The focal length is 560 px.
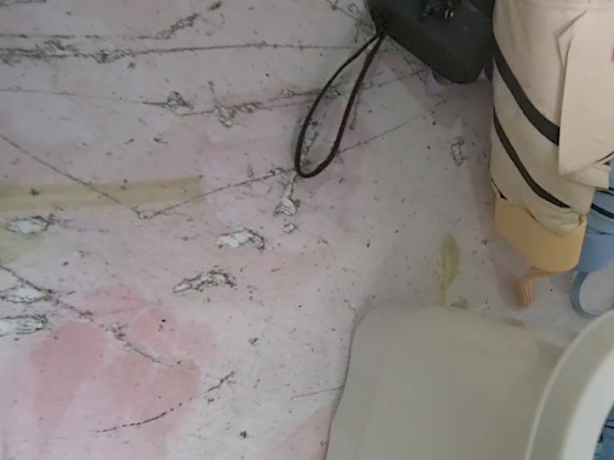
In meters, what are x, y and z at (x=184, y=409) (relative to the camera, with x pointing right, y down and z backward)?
(-0.042, 0.064, -0.235)

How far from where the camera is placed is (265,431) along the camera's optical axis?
248 millimetres

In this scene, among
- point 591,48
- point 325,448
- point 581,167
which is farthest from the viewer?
point 325,448

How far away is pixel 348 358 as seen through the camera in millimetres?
259

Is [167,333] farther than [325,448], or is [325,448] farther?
[325,448]

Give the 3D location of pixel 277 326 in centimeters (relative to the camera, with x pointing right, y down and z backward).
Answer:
(-0.9, 3.7, -24.6)

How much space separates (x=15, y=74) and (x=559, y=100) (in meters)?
0.179

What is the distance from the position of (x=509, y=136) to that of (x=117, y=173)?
0.489 feet

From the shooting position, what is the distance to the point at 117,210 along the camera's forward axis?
0.220 meters

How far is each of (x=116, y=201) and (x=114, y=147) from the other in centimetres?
1.7

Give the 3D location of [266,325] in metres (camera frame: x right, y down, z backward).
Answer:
(-0.013, 0.036, -0.243)

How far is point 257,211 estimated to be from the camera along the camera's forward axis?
23.7 centimetres

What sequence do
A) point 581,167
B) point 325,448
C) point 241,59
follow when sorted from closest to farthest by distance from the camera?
point 581,167, point 241,59, point 325,448

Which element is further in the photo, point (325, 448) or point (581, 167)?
point (325, 448)

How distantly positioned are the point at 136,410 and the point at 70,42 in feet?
0.393

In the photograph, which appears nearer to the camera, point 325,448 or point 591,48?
point 591,48

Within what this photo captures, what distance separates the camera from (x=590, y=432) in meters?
0.117

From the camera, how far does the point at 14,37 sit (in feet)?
0.672

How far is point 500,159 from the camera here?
0.807ft

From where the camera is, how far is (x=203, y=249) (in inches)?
9.12

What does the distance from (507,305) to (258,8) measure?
183 millimetres

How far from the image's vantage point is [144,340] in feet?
0.747

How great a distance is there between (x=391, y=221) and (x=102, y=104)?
11.9 centimetres
